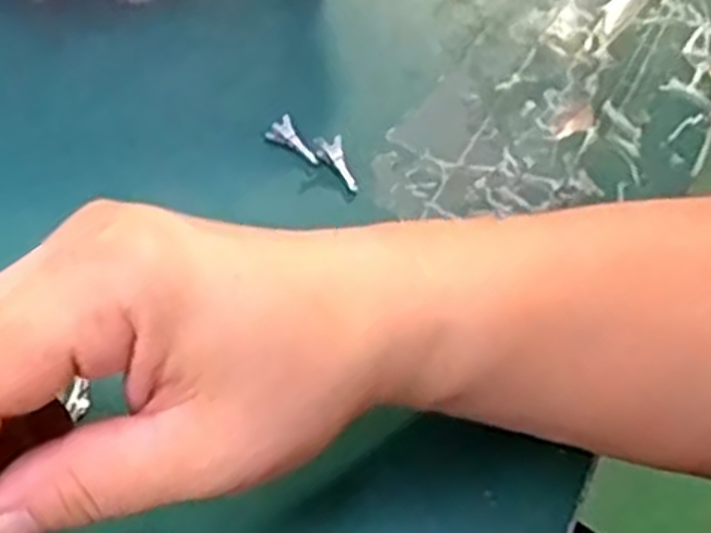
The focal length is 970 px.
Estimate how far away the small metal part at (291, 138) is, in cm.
34.1
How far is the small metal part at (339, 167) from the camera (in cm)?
33.8
